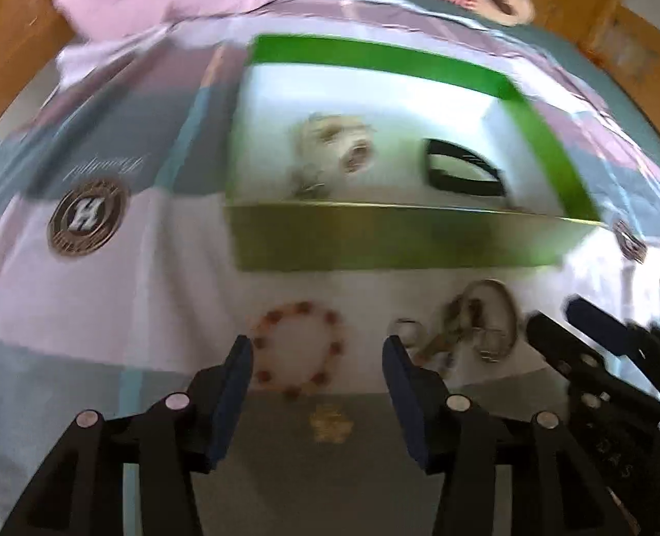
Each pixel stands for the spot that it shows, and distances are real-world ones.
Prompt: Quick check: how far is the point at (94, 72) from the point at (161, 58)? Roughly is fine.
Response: around 89 millimeters

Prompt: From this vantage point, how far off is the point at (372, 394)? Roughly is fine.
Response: around 177 millimeters

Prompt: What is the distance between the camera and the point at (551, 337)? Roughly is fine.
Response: around 127 millimeters

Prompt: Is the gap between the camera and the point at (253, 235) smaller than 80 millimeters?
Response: no

